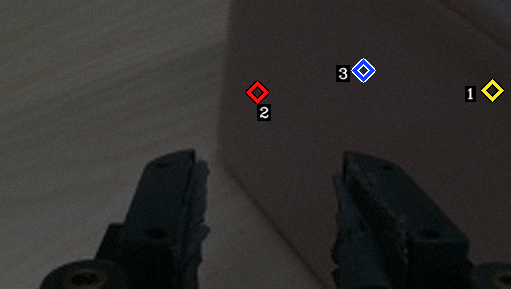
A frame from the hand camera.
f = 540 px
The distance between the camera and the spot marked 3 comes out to 14.8 centimetres.
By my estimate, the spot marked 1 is 11.8 centimetres from the camera.
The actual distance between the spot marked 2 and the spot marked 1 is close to 9.2 centimetres.
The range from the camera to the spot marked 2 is 19.5 centimetres.
